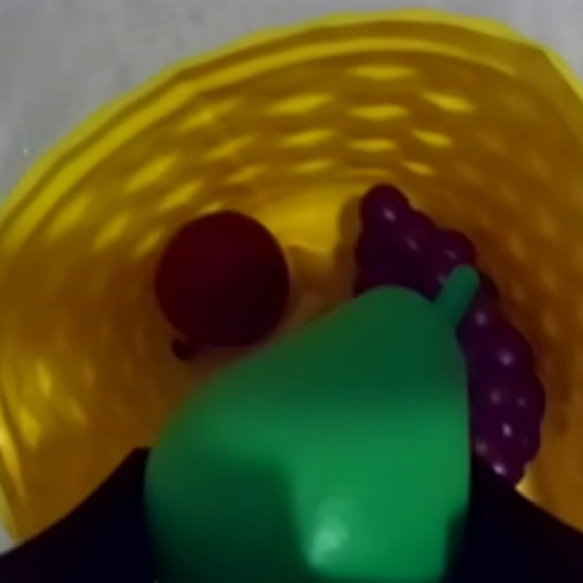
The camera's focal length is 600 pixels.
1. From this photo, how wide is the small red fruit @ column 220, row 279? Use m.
I'd say 0.049 metres.
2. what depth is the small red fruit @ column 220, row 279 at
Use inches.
Approximately 8.4 inches.
